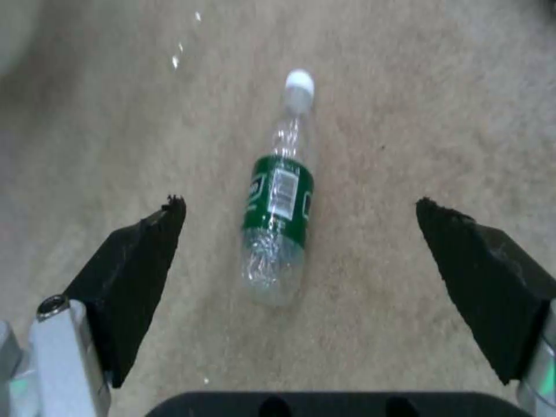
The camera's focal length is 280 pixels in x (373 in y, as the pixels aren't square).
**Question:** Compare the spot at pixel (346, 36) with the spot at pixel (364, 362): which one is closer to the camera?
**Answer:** spot at pixel (364, 362)

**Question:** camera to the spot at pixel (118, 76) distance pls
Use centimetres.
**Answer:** 38.9

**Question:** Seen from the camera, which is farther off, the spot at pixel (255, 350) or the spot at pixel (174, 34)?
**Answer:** spot at pixel (174, 34)

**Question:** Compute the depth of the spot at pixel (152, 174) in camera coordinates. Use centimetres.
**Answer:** 34.3

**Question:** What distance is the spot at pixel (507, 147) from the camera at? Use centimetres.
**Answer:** 29.2

